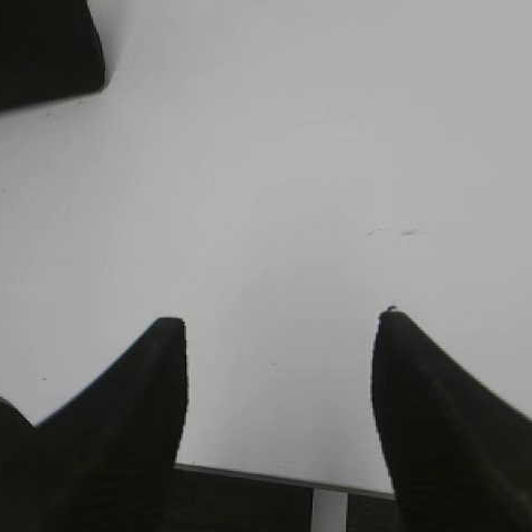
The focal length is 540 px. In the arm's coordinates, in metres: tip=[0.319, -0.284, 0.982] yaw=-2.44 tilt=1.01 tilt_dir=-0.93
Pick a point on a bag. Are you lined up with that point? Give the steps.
Bag: at (21, 54)
Where the gripper would land if lowered straight down: (237, 511)
Error right in the image ≈ -0.163 m
Error up in the image ≈ 0.282 m
Image right, in the arm's axes = (cos(yaw), sin(yaw)) = (cos(-2.44), sin(-2.44)) = (-0.764, -0.645)
Image up, in the arm's axes = (-sin(yaw), cos(yaw)) = (0.645, -0.764)
Move = error right * image right + error up * image up = -0.163 * (-0.764, -0.645) + 0.282 * (0.645, -0.764) = (0.306, -0.110) m
New position = tip + move = (0.319, -0.284) + (0.306, -0.110) = (0.625, -0.394) m
Distance to move = sqrt(0.306^2 + (-0.110)^2) = 0.325 m
Lined up (within 0.02 m)? 0.325 >= 0.02, so no
